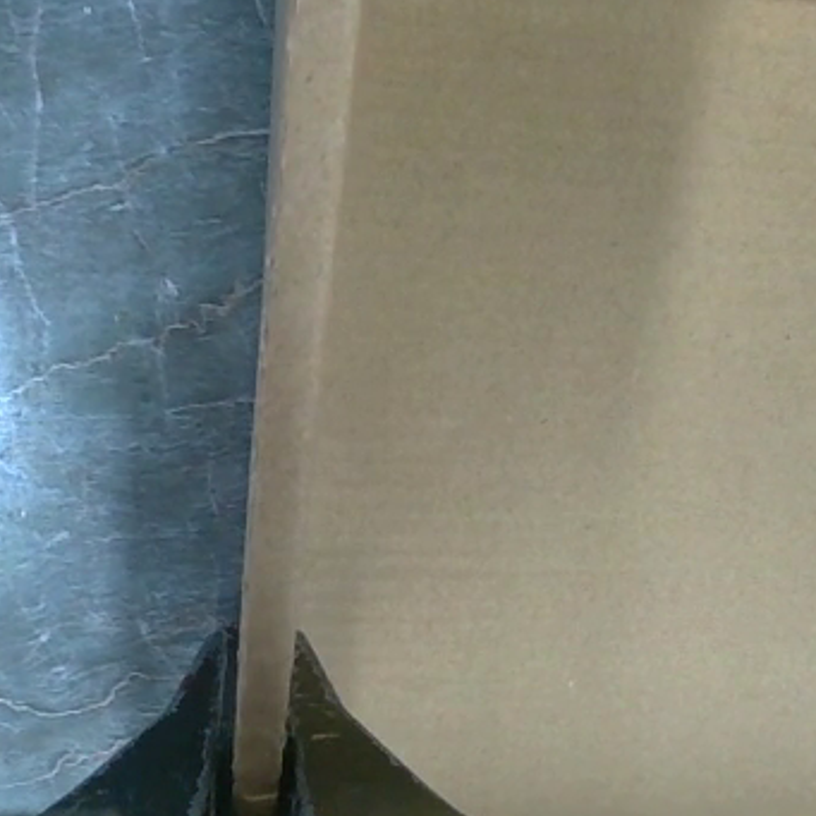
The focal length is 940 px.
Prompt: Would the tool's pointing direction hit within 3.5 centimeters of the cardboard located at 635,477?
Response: nope

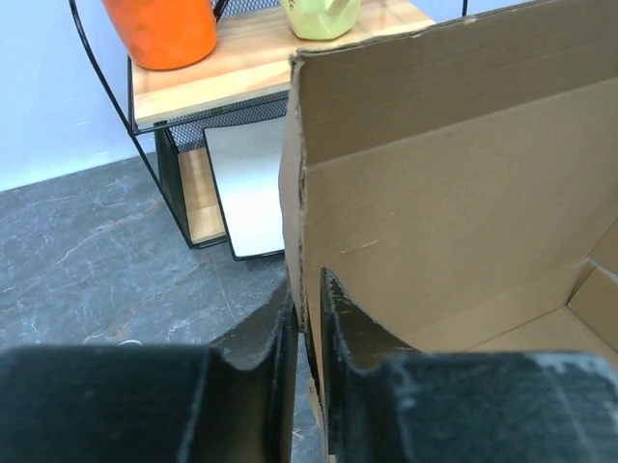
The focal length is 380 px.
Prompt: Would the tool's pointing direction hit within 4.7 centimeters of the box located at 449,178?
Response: nope

